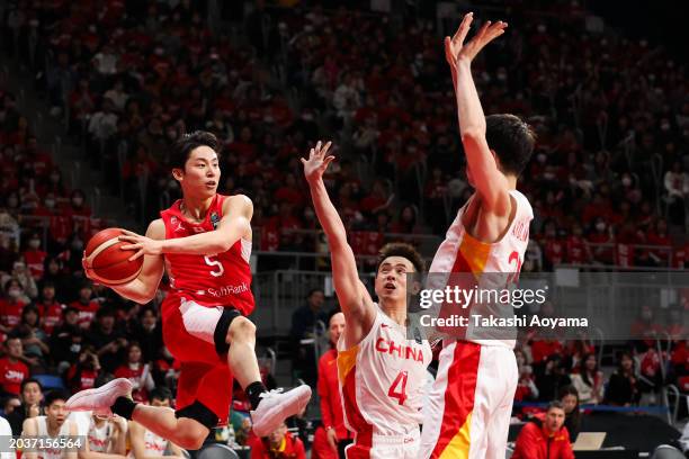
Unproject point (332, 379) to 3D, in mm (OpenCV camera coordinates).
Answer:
(-99, 1265, 10211)

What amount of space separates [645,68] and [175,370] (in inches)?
637

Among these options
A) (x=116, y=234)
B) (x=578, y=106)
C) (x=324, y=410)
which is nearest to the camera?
(x=116, y=234)

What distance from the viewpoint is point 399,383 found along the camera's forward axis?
6.69 metres

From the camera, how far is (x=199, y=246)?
261 inches

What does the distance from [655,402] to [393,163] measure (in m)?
6.98

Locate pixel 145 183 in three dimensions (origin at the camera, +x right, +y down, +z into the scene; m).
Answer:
(-2.91, -0.67, 17.78)

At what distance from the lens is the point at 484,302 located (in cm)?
554

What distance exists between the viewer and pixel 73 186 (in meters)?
18.9

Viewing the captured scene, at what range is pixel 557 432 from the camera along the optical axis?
36.8 feet

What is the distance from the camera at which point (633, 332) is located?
656 inches

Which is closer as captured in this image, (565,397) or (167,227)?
(167,227)

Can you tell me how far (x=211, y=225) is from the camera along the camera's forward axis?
23.0ft

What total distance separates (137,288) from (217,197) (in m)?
0.71

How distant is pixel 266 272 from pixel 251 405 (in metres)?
9.35

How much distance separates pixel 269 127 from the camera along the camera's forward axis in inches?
824

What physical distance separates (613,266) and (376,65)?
744 cm

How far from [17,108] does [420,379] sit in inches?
573

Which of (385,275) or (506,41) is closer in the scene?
(385,275)

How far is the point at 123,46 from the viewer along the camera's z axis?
21094 millimetres

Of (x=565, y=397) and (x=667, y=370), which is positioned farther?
(x=667, y=370)

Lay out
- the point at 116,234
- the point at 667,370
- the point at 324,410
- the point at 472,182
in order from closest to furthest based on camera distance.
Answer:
the point at 472,182, the point at 116,234, the point at 324,410, the point at 667,370

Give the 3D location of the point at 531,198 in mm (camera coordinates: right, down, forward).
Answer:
(3169, -523, 20516)
